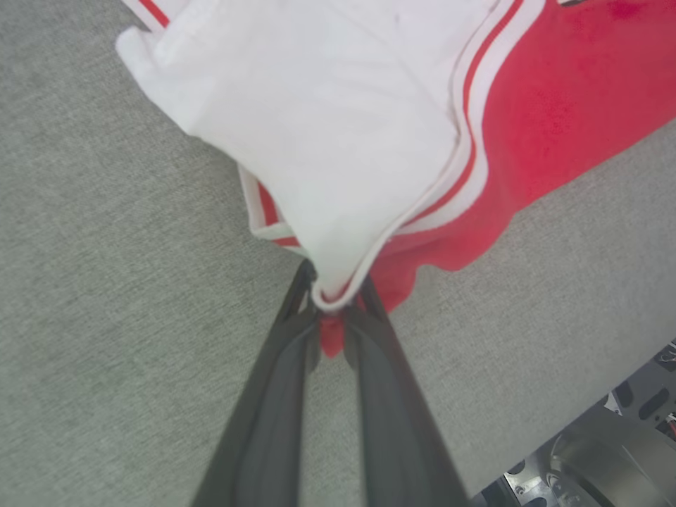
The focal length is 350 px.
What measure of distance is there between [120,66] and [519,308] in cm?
20.9

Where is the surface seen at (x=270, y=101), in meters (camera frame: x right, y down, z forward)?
(-0.025, -0.056, 0.126)

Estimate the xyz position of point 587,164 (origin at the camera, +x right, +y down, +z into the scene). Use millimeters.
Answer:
(127, -45, 167)

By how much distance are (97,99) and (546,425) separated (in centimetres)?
26.9

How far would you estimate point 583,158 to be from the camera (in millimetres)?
164

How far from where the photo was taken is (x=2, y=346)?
133 mm

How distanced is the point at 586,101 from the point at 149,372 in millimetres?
231

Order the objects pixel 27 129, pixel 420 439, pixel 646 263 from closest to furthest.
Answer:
pixel 420 439 < pixel 27 129 < pixel 646 263

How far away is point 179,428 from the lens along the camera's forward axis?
0.146 meters

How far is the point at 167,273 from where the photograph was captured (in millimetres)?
140

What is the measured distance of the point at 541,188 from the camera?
0.539 feet

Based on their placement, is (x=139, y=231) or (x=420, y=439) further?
(x=139, y=231)

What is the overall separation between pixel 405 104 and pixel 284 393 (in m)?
0.112

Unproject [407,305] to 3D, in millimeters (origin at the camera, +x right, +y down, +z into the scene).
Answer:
(33, 24, 161)

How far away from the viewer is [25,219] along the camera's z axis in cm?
13.1

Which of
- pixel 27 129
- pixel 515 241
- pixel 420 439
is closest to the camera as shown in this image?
pixel 420 439

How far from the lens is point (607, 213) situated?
176 millimetres

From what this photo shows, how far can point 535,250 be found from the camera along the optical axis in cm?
17.0

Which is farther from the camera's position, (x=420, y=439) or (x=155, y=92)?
(x=155, y=92)

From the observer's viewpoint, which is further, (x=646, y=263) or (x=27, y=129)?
(x=646, y=263)

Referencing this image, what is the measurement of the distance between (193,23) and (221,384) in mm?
145

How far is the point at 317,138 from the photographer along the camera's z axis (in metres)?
0.125

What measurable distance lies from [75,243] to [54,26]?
0.279 feet
